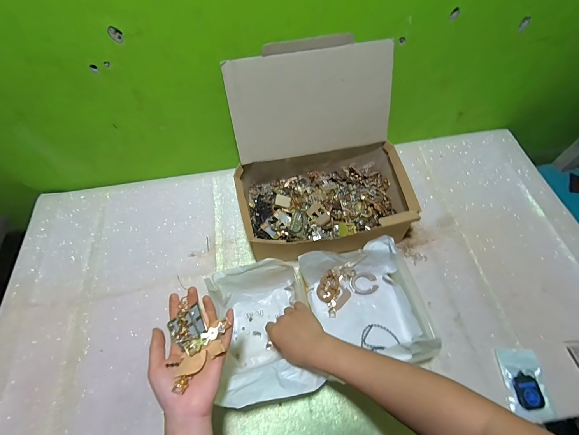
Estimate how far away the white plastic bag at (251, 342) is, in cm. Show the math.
Opposite edges: (241, 266), (271, 401)
Actual size ≈ 23.5 cm
Size in pixels = sqrt((271 - 241)^2 + (401 - 266)^2) = 138 px
Focal length ≈ 290 px
Distance = focal length * actual size / size in pixels = 290 * 23.5 / 138 = 49.4 cm
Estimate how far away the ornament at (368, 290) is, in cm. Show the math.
Opposite edges: (350, 285), (378, 285)
Actual size ≈ 5.5 cm
Size in pixels = 378 - 350 = 28 px
Distance = focal length * actual size / size in pixels = 290 * 5.5 / 28 = 57.0 cm
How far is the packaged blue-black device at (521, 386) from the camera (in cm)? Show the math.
Opposite edges: (512, 348), (537, 423)
Actual size ≈ 13.0 cm
Size in pixels = sqrt((537 - 512)^2 + (423 - 348)^2) = 79 px
Distance = focal length * actual size / size in pixels = 290 * 13.0 / 79 = 47.7 cm
